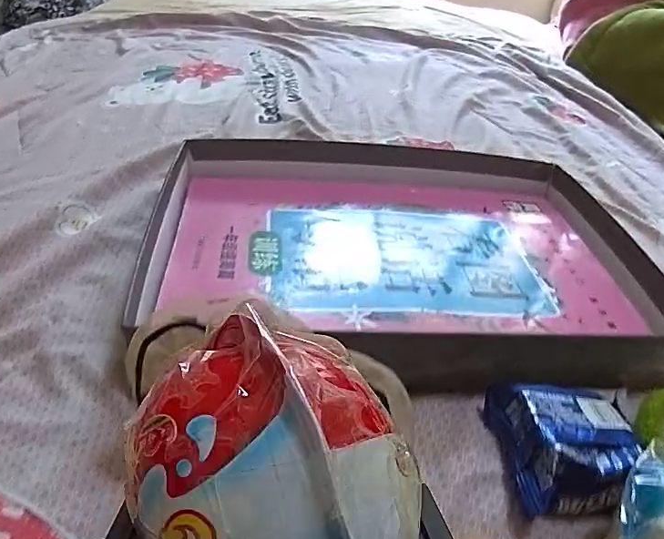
Distance of the spot at [40, 322] relative to the spot at [314, 498]?
A. 0.236 m B. 0.681 m C. 0.401 m
A
Give me the direct distance from the spot at [231, 494] to the spot at [9, 14].
A. 2.853 m B. 1.386 m
B
So how far is the spot at [19, 524] from the spot at [146, 187]?
A. 0.141 m B. 0.269 m C. 0.073 m
B
So how far away from us is the spot at [40, 322] in this picture?
A. 0.122 m B. 0.258 m
B
nearer the camera? the spot at [146, 187] or the spot at [314, 498]
A. the spot at [146, 187] B. the spot at [314, 498]
B
How far is the spot at [19, 524] from where the picture was taken?
A. 0.250 m B. 0.163 m C. 0.107 m
B
What depth would a depth sensor at the camera report for the spot at [639, 462]?
A. 0.088 m B. 0.123 m C. 0.173 m D. 0.063 m
C
